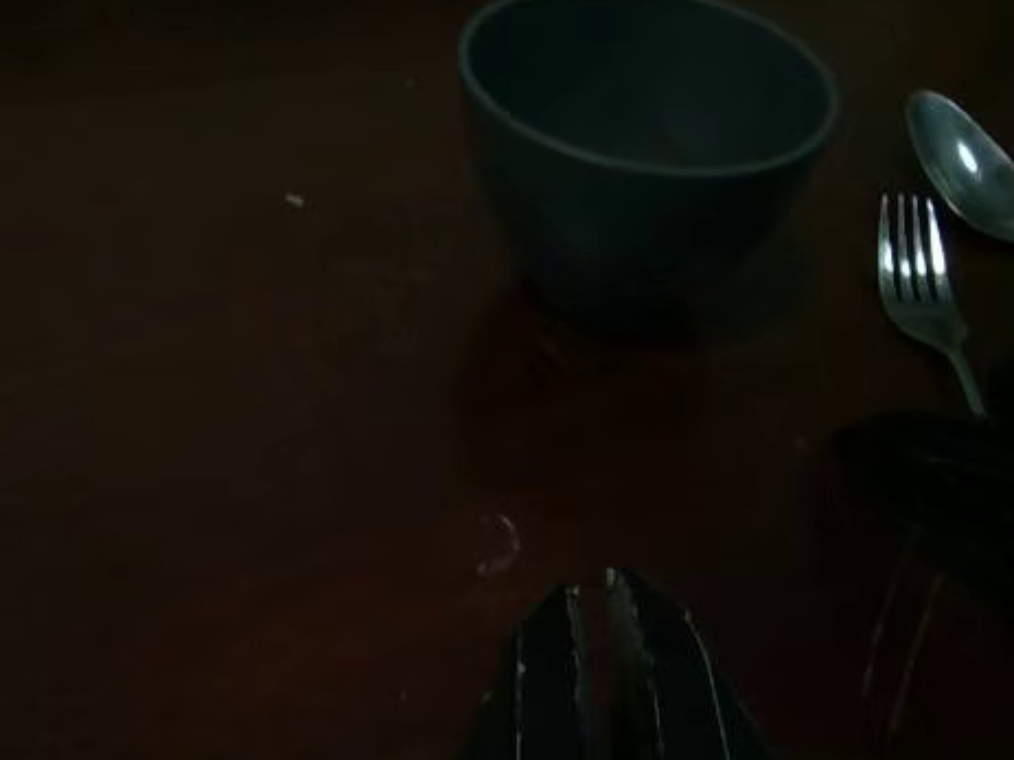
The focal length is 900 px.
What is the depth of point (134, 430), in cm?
23.4
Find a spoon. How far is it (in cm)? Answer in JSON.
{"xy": [971, 169], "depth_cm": 33.3}
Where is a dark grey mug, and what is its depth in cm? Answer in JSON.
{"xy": [649, 119], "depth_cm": 28.2}
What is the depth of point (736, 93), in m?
0.27
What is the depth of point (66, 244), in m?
0.28
